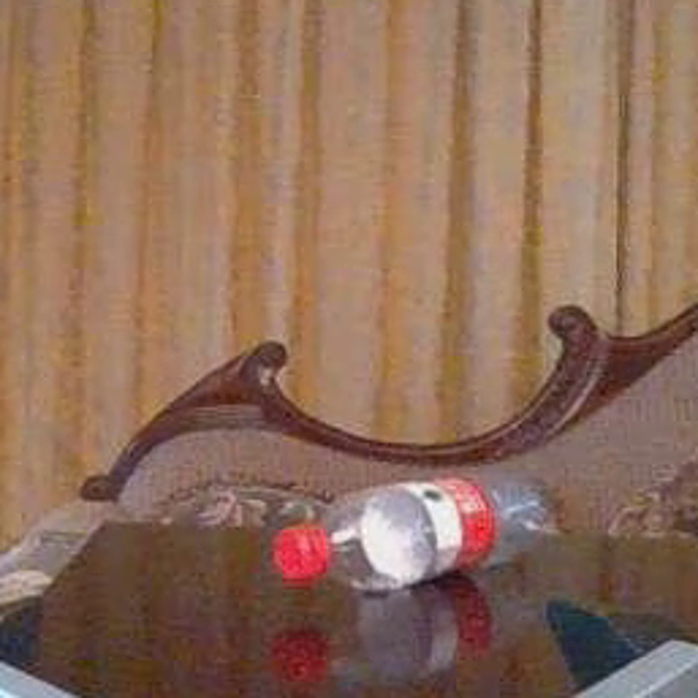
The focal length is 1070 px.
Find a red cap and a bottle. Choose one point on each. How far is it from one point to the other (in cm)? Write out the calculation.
Red cap: pixel (302, 547), depth: about 61.9 cm
Bottle: pixel (397, 533), depth: about 66.7 cm
Difference across the image: about 6.2 cm
Depth difference = 66.7 - 61.9 = 4.8 cm
Distance = sqrt(difference across the image^2 + depth difference^2) = sqrt(6.2^2 + 4.8^2) = 7.8 cm
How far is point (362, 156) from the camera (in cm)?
247.6
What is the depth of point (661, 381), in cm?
195.7
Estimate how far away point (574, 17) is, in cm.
240.1
